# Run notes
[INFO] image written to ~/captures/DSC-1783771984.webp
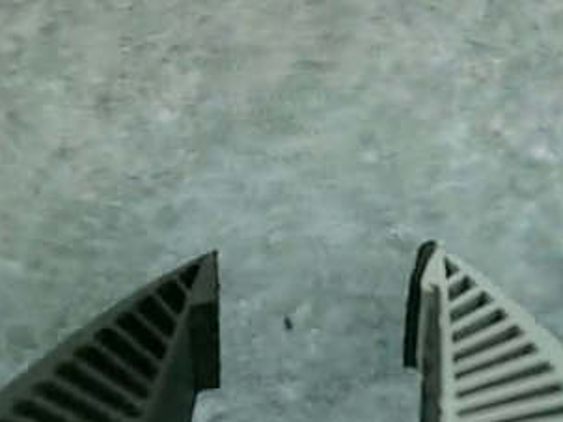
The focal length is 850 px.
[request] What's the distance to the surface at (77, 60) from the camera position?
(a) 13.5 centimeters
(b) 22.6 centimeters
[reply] (b)
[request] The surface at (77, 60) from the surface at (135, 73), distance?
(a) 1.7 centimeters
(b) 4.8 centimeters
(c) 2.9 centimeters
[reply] (a)
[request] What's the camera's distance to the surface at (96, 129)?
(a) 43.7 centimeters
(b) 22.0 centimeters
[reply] (b)
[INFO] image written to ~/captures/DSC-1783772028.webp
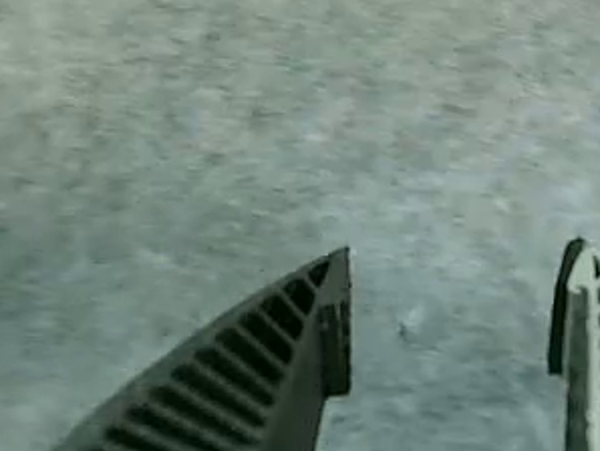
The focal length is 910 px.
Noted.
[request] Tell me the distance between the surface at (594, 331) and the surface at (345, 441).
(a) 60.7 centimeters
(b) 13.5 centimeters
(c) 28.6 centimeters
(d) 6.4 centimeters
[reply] (b)
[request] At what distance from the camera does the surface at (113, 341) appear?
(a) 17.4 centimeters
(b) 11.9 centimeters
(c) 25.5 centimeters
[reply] (c)
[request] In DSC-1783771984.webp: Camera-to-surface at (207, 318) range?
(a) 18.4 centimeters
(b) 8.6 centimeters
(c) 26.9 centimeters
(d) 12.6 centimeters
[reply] (d)
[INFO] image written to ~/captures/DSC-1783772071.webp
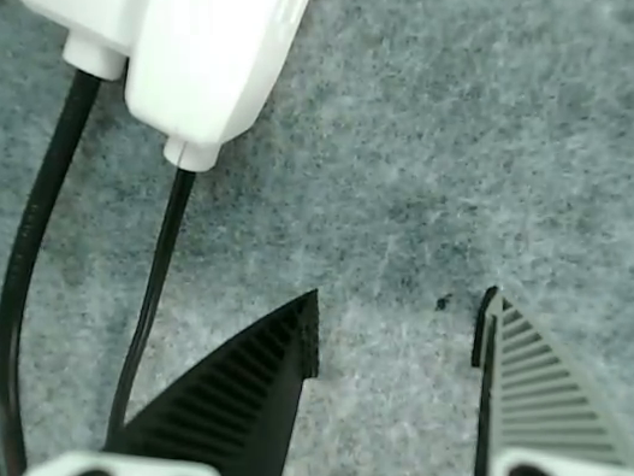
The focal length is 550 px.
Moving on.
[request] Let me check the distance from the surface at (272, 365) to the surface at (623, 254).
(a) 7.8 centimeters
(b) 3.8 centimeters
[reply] (a)
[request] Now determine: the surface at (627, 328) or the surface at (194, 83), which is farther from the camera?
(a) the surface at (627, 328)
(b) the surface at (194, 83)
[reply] (a)
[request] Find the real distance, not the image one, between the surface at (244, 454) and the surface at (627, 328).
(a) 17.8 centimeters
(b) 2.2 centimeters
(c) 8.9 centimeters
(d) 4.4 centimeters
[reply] (c)
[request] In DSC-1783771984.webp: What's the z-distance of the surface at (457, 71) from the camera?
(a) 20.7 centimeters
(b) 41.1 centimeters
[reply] (a)
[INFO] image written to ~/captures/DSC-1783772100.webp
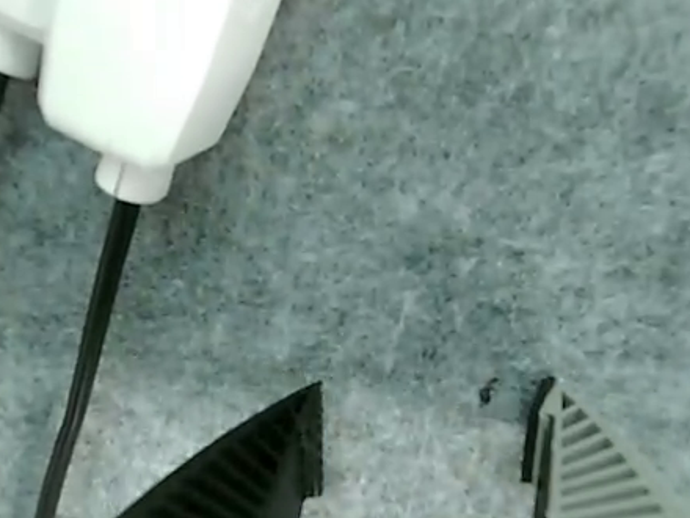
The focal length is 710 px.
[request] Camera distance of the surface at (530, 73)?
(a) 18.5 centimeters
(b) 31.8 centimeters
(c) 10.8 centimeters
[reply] (c)
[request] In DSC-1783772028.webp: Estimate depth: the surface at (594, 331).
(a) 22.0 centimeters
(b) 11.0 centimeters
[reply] (b)
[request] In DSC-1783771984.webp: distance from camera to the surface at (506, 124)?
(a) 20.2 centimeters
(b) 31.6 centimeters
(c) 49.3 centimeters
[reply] (a)
